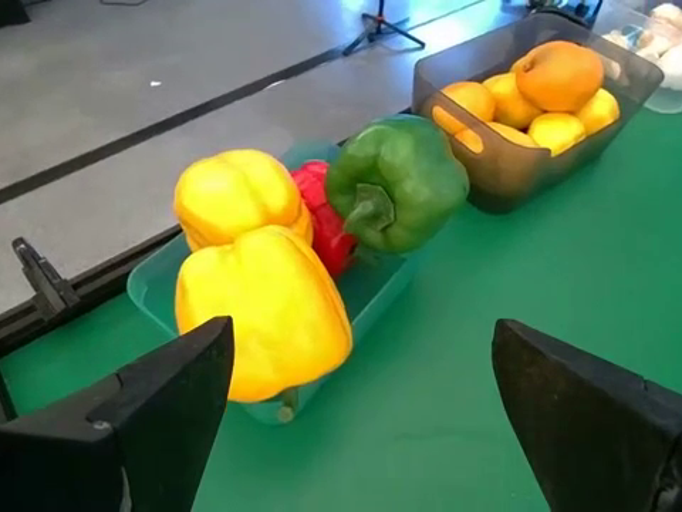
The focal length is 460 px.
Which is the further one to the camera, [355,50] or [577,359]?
[355,50]

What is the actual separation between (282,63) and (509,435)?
6.607 ft

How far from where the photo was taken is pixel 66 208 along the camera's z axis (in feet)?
4.899

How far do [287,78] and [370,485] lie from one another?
1919mm

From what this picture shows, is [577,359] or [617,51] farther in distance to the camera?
[617,51]

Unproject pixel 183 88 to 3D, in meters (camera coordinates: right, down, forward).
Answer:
(-0.658, -0.697, 1.895)

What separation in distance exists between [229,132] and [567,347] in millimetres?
1790

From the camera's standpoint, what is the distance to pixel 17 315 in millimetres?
311

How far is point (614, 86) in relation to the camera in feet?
1.436

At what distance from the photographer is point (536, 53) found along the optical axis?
0.407 metres

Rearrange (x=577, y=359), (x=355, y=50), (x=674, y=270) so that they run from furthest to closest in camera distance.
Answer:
(x=355, y=50) > (x=674, y=270) > (x=577, y=359)

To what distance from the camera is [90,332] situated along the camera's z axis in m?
0.322

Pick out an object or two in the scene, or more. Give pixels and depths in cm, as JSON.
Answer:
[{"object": "teal bin", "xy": [155, 278], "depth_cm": 27.8}, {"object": "dark grey bin", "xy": [489, 177], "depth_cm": 38.0}]

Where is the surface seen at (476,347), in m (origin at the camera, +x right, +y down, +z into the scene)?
(0.097, 0.066, 0.333)

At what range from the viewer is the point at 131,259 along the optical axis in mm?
346

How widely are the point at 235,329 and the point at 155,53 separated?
7.261 ft

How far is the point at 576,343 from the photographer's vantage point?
339mm

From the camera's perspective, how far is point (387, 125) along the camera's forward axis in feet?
0.836
